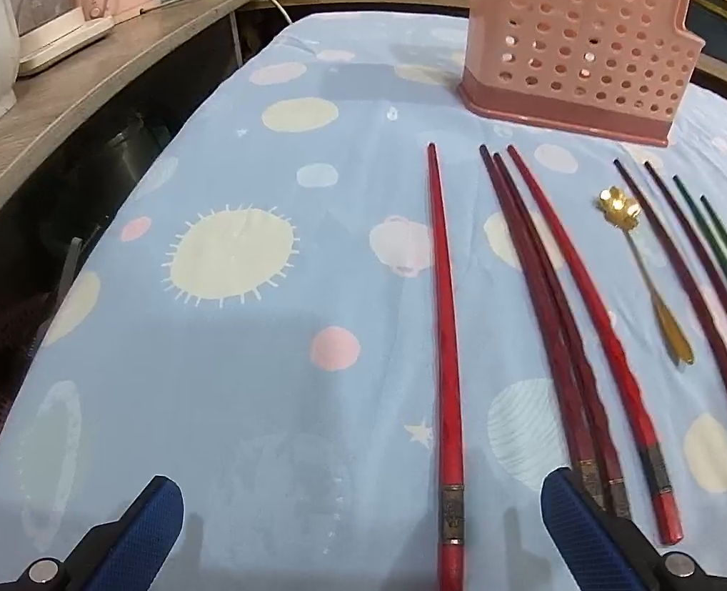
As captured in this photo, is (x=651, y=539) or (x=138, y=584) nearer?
(x=138, y=584)

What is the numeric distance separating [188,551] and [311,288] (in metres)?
0.116

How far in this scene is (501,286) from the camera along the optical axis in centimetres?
18.8

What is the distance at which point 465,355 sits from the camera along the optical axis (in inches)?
6.52

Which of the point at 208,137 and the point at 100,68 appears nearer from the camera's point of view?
the point at 208,137

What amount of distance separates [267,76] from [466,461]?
1.102ft

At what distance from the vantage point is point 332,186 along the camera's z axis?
0.770ft

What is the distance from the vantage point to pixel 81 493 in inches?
5.02

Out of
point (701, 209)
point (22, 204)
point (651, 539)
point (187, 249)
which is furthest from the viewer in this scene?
point (22, 204)

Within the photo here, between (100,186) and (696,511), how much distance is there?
2.123 feet

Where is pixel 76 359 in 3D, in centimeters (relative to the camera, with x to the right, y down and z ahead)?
(-12.9, 2.5, 16.6)

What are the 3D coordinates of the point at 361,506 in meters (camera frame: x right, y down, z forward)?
(-0.001, 0.067, 0.129)

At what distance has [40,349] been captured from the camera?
17.3 centimetres

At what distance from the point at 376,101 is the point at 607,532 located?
30.0cm

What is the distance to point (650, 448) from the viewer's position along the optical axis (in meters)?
0.135

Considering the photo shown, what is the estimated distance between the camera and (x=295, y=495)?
13.1 cm

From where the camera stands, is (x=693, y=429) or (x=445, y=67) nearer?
(x=693, y=429)

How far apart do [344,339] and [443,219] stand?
0.277 ft

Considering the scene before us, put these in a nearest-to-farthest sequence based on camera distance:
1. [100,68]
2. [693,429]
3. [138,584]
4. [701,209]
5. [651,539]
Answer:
1. [138,584]
2. [651,539]
3. [693,429]
4. [701,209]
5. [100,68]

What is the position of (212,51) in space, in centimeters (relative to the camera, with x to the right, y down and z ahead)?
(-24.7, -41.4, 62.5)

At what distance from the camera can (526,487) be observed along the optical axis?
13.1 cm

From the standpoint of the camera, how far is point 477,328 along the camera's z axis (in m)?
0.174

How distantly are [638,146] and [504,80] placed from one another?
12.2 centimetres
